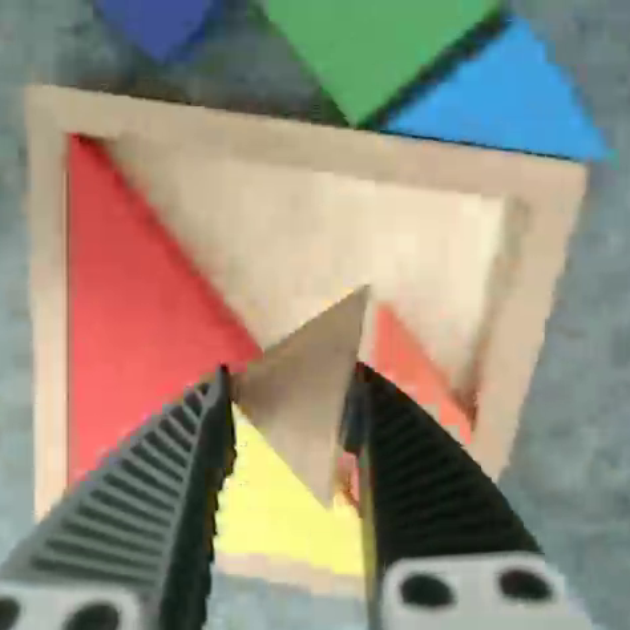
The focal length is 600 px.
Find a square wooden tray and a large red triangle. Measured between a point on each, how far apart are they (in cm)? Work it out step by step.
Square wooden tray: at (44, 267), depth ≈ 14.6 cm
Large red triangle: at (140, 319), depth ≈ 14.6 cm
Gap in the image plane ≈ 2.6 cm
Depth gap = 14.6 − 14.6 = 0.0 cm
Total distance = √(gap in the image plane² + depth gap²) = √(2.6² + 0.0²) = 2.6 cm
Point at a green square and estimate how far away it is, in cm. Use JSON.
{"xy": [370, 39], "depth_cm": 11.9}
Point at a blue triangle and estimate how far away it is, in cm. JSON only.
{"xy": [499, 99], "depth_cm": 12.0}
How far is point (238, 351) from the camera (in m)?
0.146
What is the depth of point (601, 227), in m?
0.134
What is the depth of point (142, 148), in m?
0.138
